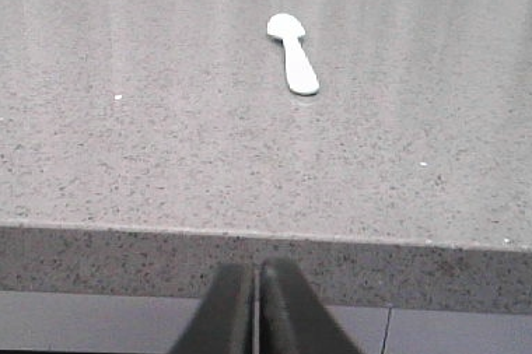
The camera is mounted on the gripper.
Tell me whether the spoon near (296, 49) sits left of the fingers.
No.
Compute the depth of the spoon near (296, 49) in camera coordinates. [cm]
55.4 cm.
